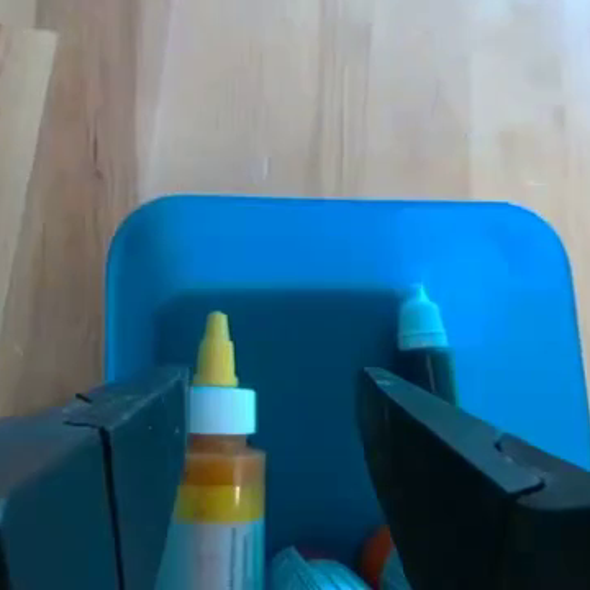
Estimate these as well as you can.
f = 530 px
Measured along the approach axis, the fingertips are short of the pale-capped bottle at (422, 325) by 7.9 cm.
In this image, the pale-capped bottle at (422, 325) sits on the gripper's right.
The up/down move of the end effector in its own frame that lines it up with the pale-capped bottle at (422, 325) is 2.2 cm down.
